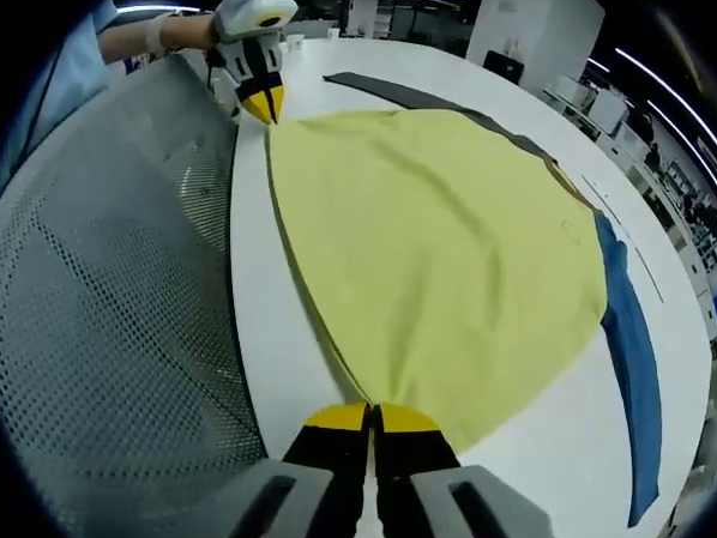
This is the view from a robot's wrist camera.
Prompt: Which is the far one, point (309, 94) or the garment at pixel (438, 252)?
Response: Point (309, 94) is deeper.

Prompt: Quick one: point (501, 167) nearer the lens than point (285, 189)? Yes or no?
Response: no

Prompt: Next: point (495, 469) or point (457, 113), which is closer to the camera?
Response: Point (495, 469), it seems.

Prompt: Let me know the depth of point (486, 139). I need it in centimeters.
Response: 27.7 cm, roughly.

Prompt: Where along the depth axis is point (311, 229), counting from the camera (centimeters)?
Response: 17.9 cm or so.

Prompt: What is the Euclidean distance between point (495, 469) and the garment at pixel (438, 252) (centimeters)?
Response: Roughly 15.1 cm.

